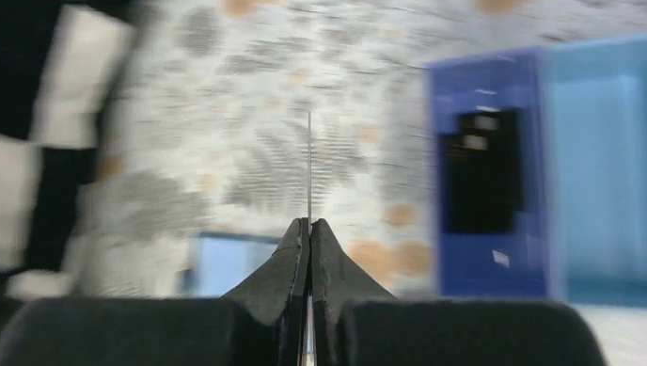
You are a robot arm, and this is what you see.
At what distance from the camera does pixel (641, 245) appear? About 29.8 cm
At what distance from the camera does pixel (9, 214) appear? About 39.5 cm
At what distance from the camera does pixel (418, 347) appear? About 3.1 cm
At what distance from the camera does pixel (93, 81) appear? About 43.4 cm
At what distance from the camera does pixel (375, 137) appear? About 37.7 cm
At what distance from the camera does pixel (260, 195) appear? About 41.4 cm
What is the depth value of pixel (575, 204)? About 31.5 cm
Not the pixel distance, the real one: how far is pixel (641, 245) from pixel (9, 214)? About 55.3 cm
